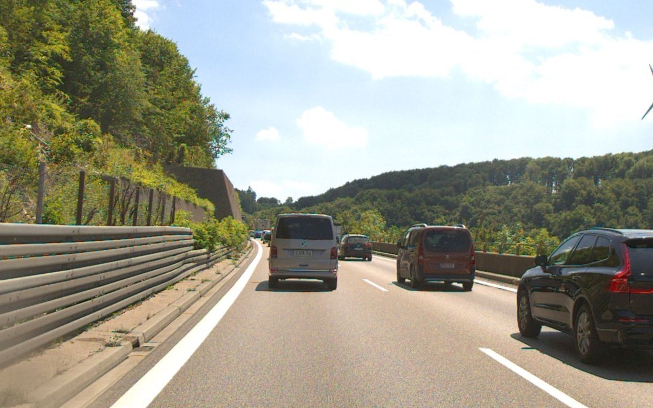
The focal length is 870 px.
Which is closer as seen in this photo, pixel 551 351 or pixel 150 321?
pixel 551 351

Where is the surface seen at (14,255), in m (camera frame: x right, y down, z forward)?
(-2.99, 0.47, 8.38)

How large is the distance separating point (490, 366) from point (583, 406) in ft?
7.83

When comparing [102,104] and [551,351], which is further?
[102,104]

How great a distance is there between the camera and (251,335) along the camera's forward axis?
12.8 metres

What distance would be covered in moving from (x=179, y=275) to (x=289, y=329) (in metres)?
9.17

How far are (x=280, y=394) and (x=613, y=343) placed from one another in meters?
4.14

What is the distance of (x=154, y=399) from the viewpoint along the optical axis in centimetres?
792

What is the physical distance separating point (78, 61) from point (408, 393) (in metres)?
54.8

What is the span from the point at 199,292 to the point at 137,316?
17.7ft

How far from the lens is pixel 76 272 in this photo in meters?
10.9

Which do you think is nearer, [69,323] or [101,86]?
[69,323]

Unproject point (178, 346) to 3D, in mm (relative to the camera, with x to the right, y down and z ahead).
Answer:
(-1939, 1781, 11435)

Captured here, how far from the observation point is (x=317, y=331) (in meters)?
13.4

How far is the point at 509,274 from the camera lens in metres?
30.8

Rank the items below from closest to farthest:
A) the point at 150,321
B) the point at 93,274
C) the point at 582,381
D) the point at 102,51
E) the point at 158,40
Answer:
the point at 582,381, the point at 93,274, the point at 150,321, the point at 102,51, the point at 158,40

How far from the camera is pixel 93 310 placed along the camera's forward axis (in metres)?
12.3

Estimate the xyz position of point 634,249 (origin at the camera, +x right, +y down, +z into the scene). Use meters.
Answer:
(3.51, 0.50, 9.94)

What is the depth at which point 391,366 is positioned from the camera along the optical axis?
10.1 m

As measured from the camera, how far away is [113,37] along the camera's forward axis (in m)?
64.9

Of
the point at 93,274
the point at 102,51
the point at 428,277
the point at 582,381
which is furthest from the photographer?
the point at 102,51

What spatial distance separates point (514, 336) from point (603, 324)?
10.3 feet

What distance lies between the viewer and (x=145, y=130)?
73.7 m
